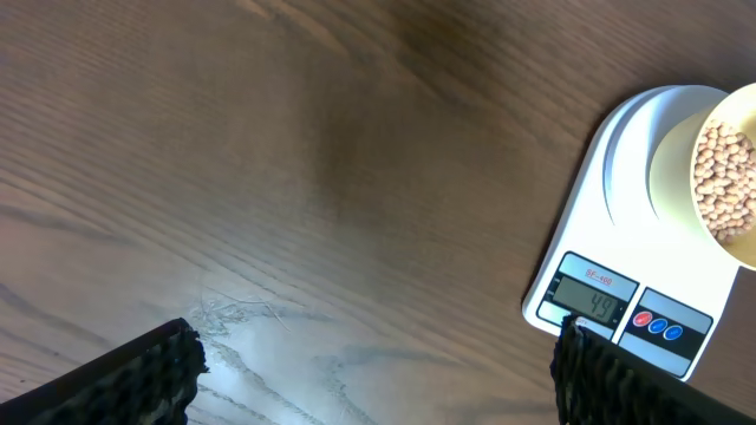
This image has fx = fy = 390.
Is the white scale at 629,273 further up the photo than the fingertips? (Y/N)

Y.

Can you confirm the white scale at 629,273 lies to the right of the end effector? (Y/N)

Y.

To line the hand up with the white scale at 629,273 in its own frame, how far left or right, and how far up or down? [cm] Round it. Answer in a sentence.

Shift 19 cm right and 9 cm down.

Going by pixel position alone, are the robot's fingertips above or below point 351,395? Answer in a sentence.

The robot's fingertips appear above point 351,395 in the photo.

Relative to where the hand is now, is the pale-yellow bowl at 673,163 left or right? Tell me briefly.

Right.

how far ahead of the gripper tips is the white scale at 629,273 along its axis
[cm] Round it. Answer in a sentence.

That'd be 17 cm.

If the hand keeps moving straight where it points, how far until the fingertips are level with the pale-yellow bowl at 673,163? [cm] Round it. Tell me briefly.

16 cm.

